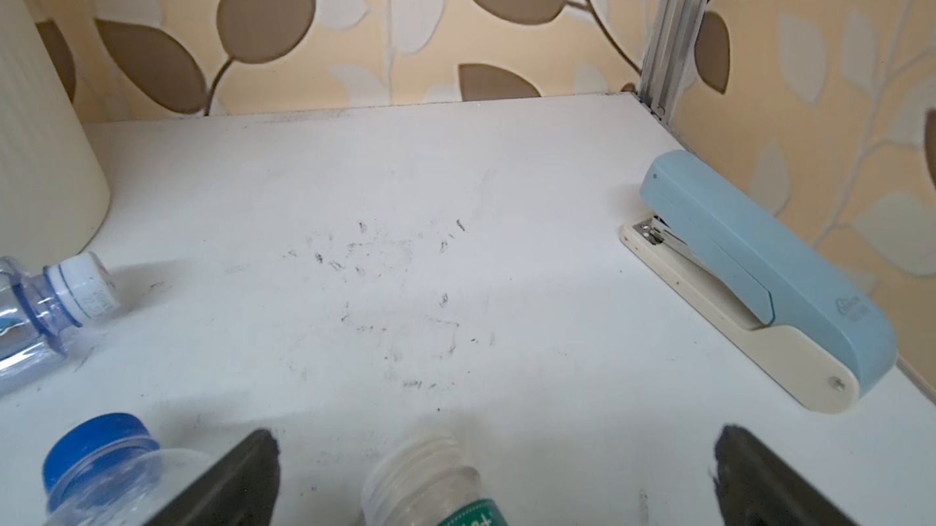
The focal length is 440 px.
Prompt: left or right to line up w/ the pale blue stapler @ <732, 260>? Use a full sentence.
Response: With respect to the fingers, the pale blue stapler @ <732, 260> is located on the right.

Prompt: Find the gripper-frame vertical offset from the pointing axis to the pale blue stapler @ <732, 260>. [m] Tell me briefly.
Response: It's 0.045 metres down.

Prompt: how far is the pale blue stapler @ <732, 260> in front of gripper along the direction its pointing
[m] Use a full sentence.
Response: The axial distance from the jaws to the pale blue stapler @ <732, 260> is 0.144 metres.

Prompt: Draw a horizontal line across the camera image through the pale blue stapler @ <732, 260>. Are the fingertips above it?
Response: No.

